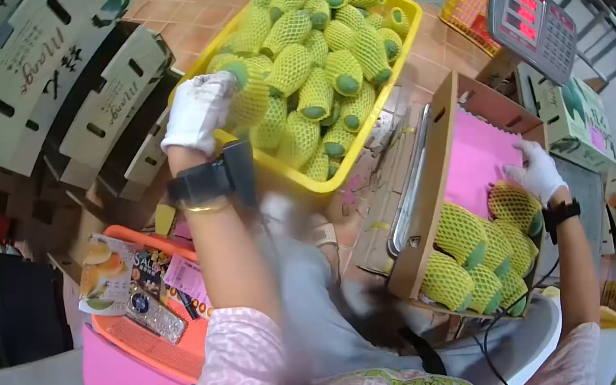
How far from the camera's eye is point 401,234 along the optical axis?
45.8cm

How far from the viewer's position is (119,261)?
0.494 meters

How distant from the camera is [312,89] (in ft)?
1.570

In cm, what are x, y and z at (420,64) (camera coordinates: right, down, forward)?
(42.1, -45.5, 82.5)

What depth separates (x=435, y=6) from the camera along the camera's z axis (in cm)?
89.3

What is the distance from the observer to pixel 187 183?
233 mm

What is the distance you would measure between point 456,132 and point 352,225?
0.370 m

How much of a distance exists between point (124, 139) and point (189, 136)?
1.667 ft

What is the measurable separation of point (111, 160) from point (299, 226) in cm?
54.3

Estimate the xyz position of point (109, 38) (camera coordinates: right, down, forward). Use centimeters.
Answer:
(-39.9, -30.4, 35.1)

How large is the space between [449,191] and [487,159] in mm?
122

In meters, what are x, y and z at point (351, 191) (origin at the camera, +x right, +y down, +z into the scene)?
(0.122, -0.001, 0.737)

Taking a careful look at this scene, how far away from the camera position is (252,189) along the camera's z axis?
11.09 inches

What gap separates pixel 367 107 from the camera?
492 mm

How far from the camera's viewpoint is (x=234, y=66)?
27.1cm

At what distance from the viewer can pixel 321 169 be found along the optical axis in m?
0.543

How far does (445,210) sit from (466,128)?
235 millimetres

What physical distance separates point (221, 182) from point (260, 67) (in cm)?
32.5
